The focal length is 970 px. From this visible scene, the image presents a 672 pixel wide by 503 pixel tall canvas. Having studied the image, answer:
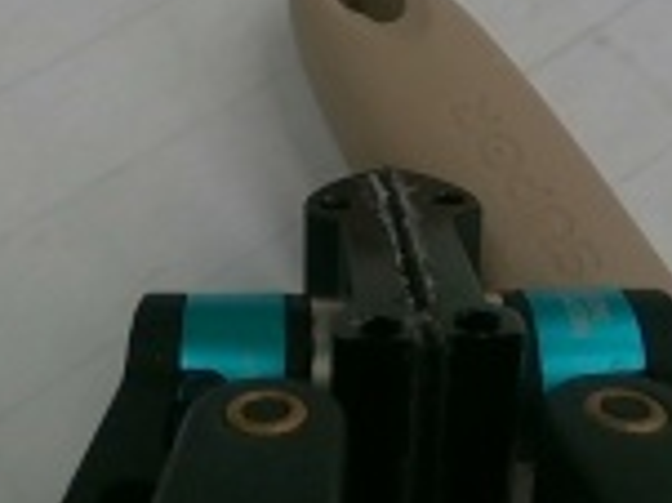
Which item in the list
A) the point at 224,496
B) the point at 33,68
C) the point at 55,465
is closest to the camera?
the point at 224,496

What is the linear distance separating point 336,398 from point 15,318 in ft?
0.17

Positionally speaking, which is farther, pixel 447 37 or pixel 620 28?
pixel 620 28

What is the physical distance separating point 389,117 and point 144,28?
4.6 cm

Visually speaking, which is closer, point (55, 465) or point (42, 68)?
point (55, 465)

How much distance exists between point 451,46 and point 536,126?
13mm

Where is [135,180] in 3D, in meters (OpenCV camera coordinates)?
(-0.025, -0.009, 0.120)

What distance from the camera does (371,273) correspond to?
0.08 meters

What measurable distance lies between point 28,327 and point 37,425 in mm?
12

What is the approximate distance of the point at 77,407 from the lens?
0.351 ft

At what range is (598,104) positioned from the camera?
128 millimetres

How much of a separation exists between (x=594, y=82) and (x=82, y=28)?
0.07 m

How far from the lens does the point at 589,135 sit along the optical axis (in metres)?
0.13

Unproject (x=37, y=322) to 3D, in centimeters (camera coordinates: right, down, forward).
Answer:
(-3.5, 0.8, 11.1)

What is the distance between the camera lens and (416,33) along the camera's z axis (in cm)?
10.4

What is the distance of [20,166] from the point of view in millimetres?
120

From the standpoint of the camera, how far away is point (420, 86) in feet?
0.33

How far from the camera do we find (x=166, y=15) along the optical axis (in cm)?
13.2

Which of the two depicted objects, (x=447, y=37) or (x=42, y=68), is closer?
(x=447, y=37)

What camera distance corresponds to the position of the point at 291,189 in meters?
0.12

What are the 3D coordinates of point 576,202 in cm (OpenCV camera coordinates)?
(2.4, -0.5, 9.8)

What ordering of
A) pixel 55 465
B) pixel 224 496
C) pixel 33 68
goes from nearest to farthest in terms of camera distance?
pixel 224 496, pixel 55 465, pixel 33 68

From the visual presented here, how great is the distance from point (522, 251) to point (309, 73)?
4.1 cm
